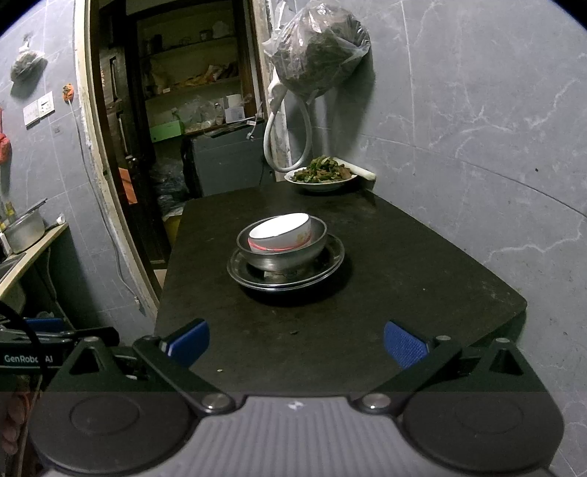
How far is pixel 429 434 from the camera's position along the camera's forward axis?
0.121ft

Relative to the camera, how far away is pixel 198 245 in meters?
0.517

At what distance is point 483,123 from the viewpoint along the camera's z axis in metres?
0.299

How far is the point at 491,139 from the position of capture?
294 millimetres

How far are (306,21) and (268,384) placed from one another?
0.684 metres

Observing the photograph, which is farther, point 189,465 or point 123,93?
point 123,93

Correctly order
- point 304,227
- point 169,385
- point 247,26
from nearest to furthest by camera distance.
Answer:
1. point 169,385
2. point 304,227
3. point 247,26

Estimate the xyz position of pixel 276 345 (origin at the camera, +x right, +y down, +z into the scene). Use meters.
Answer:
(-0.018, 0.115, 0.280)

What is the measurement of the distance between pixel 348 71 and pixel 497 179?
43.1 cm

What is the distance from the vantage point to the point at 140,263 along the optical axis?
1105 millimetres

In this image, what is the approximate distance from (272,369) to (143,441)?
0.775ft

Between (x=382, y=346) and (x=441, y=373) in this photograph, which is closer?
(x=441, y=373)

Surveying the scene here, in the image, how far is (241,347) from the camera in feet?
0.923

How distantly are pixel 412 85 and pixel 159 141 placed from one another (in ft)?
6.618

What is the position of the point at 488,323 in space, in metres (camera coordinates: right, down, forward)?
(0.232, 0.097, 0.254)

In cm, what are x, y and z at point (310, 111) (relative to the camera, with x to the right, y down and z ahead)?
(6.3, -48.4, 96.7)

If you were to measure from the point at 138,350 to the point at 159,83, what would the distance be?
2.381m

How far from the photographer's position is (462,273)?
1.132 feet

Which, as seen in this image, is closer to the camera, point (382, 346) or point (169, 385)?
point (169, 385)

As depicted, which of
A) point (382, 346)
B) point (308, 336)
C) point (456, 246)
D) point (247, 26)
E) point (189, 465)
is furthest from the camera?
point (247, 26)

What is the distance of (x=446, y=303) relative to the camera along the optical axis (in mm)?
298

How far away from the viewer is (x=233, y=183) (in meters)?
1.410

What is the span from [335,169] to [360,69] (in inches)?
10.70
